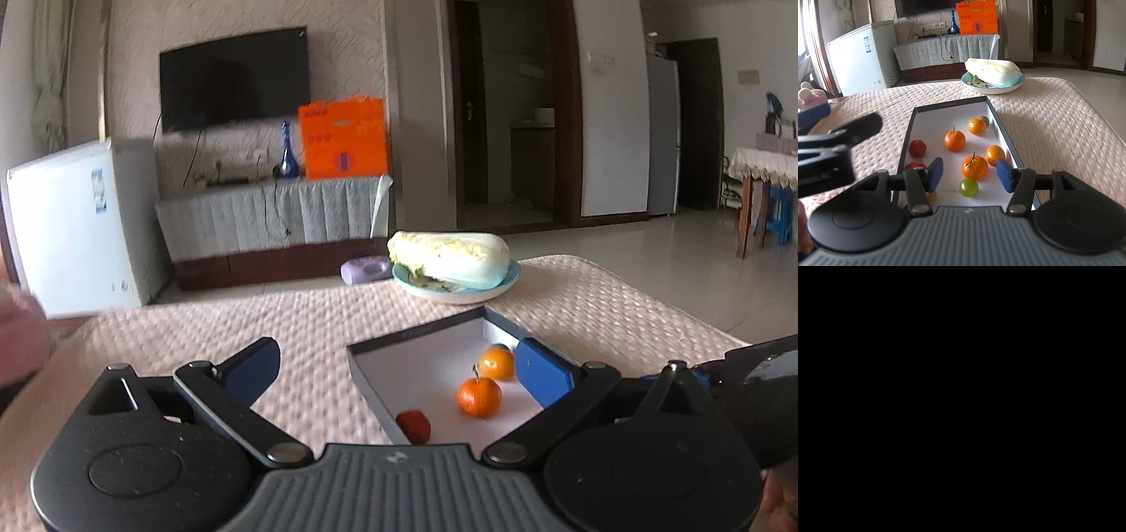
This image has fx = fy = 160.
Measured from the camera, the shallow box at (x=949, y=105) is 37.7 centimeters away.
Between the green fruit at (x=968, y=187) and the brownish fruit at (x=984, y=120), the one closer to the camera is the green fruit.
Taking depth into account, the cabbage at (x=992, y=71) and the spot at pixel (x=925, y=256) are 47.5 centimeters apart.
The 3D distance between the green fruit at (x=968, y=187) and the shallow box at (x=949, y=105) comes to 21.7 centimeters.
